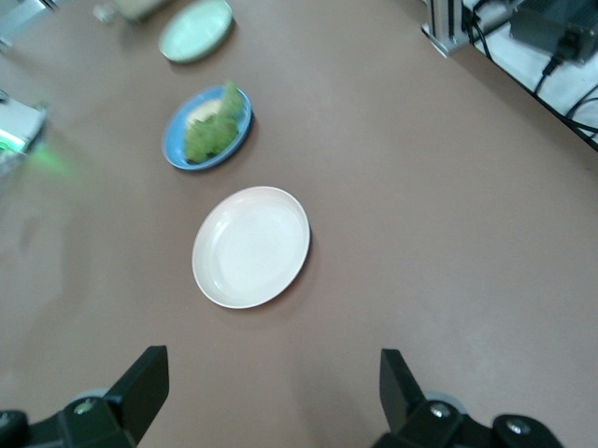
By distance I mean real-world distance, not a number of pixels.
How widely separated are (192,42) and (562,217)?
863mm

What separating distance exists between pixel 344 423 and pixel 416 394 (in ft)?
1.146

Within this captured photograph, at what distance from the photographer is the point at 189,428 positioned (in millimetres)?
483

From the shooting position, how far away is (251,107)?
0.715m

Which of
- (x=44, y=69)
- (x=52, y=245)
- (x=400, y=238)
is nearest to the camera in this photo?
(x=400, y=238)

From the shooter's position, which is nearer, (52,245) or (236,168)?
(236,168)

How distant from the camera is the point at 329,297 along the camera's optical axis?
0.491m

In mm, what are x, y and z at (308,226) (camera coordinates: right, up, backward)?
(11, -1, -521)

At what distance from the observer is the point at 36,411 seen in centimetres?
58.9

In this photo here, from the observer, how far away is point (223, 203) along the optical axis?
60.0 centimetres

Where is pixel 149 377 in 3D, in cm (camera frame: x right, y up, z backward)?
(-5.6, -5.6, -13.2)

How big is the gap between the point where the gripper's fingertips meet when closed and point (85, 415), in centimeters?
8.0

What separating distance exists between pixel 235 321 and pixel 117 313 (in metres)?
0.237

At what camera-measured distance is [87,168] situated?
0.837 m

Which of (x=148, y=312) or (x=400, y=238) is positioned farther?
(x=148, y=312)

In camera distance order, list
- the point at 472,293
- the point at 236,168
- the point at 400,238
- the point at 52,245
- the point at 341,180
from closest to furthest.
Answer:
the point at 472,293 < the point at 400,238 < the point at 341,180 < the point at 236,168 < the point at 52,245

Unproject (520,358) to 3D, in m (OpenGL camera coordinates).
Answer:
(0.235, -0.143, -0.384)

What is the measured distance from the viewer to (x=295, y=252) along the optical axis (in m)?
0.530

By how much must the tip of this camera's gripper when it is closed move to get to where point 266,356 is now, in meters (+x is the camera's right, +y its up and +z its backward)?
(-0.036, -0.116, -0.323)

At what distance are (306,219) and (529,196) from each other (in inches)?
11.50

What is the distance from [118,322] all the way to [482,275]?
56.5cm

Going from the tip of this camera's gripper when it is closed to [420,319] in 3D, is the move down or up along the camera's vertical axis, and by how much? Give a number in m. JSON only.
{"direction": "down", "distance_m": 0.054}

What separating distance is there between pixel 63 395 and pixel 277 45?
30.26 inches

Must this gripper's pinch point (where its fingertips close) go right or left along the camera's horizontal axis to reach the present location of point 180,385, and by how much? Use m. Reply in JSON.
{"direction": "left", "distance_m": 0.162}

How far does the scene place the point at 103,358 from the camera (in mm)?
585

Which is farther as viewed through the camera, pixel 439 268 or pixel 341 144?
pixel 341 144

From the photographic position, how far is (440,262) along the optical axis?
1.501 feet
